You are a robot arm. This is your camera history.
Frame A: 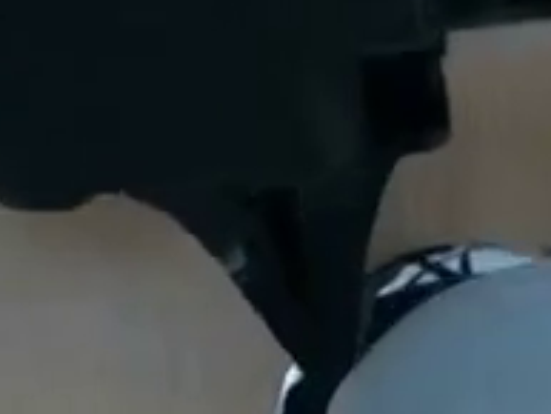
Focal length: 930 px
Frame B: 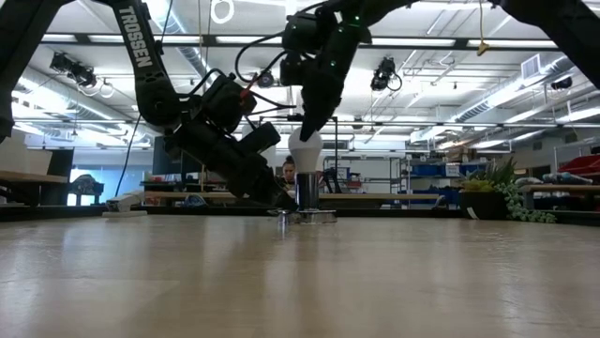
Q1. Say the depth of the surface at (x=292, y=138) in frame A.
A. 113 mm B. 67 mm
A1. A.

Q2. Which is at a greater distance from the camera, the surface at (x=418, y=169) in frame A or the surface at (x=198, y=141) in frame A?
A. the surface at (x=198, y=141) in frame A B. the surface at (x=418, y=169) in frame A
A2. B.

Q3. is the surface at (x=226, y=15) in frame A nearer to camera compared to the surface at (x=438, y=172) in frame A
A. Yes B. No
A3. A.

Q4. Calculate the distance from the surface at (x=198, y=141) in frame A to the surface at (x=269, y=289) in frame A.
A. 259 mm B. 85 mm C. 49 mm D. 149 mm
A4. B.

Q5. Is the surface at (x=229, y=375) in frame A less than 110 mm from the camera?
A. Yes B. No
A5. B.

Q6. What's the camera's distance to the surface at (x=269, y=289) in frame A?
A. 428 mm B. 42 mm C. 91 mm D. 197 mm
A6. D.

